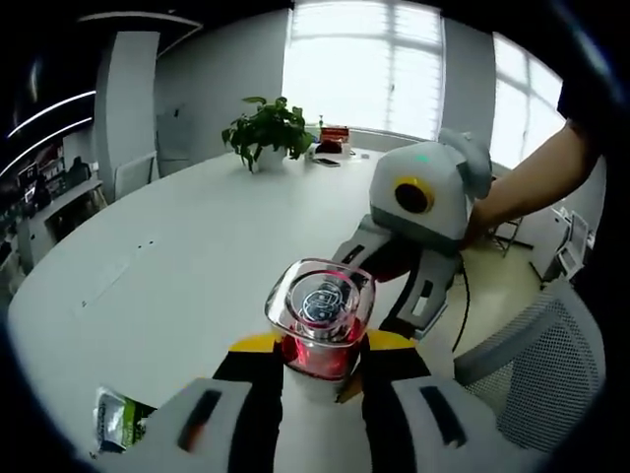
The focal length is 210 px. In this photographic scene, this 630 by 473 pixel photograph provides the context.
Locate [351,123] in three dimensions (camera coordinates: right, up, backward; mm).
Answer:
(353, 1229, -2039)

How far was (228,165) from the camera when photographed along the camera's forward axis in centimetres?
97.7

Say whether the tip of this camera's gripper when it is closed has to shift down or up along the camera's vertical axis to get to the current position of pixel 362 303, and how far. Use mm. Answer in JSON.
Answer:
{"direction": "up", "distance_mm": 22}

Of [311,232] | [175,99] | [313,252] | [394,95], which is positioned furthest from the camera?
[175,99]

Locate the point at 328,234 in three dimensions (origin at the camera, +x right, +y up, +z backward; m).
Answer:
(0.018, 0.003, -0.438)

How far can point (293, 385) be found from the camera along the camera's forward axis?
0.578 ft

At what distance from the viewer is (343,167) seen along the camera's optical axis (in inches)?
38.91

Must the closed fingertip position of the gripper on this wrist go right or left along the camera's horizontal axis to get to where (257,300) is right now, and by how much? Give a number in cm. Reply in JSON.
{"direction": "left", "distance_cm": 8.6}

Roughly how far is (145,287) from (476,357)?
50.9 centimetres

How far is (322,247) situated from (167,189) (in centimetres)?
71.3

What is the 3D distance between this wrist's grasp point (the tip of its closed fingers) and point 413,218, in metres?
0.091

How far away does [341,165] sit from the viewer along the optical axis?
40.10 inches

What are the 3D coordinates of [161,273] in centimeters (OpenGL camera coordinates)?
(-28.7, -6.9, -29.4)

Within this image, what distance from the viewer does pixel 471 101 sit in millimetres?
1444

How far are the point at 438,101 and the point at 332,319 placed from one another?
2502 mm

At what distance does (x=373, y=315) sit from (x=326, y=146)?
1.304m

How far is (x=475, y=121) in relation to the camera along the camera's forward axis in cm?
153.8

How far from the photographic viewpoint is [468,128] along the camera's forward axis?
1613mm

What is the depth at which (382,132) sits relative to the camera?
1991 millimetres

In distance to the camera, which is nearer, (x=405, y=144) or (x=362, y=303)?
(x=362, y=303)

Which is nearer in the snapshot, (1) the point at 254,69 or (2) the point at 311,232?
(2) the point at 311,232

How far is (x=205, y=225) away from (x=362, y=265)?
425 mm

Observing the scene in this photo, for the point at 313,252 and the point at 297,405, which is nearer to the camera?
the point at 297,405

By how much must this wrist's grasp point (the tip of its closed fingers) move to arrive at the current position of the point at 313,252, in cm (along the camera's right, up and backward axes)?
(-0.9, 1.9, -25.6)

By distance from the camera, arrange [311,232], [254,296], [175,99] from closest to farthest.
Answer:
[254,296]
[311,232]
[175,99]

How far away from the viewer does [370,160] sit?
1.214 meters

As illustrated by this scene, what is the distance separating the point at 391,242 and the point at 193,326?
261mm
